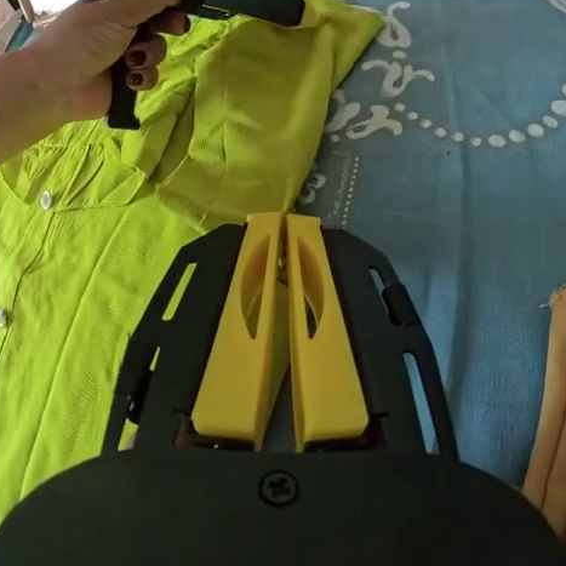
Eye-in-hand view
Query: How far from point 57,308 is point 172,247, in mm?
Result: I'd say 133 mm.
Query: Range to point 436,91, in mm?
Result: It's about 205 mm away.
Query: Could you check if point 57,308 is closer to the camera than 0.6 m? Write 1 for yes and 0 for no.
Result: 1
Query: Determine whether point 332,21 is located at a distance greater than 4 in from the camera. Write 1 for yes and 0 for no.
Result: 1
